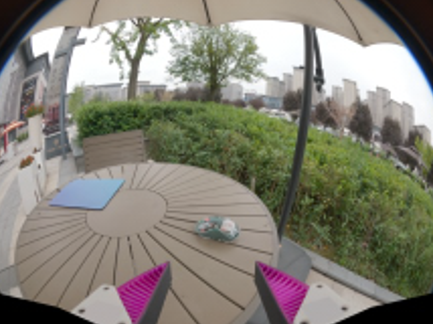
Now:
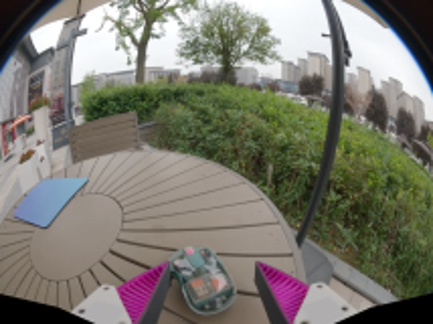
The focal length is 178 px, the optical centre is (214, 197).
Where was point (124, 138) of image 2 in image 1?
[132, 152]
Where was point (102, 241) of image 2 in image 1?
[157, 213]
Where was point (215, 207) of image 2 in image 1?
[222, 196]
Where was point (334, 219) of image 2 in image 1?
[311, 221]
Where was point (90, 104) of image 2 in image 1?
[86, 117]
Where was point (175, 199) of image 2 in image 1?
[196, 192]
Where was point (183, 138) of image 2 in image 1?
[174, 154]
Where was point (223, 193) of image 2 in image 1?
[225, 189]
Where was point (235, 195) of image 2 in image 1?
[232, 190]
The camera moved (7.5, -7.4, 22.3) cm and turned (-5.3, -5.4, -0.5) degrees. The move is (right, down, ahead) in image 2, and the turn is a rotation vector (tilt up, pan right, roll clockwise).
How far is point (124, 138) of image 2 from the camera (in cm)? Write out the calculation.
In image 1: (132, 152)
Lens distortion: too large to triangulate
Depth by eye ≈ 94.9 cm
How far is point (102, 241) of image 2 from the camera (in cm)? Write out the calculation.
In image 1: (157, 213)
Lens distortion: too large to triangulate
Depth by eye ≈ 24.0 cm
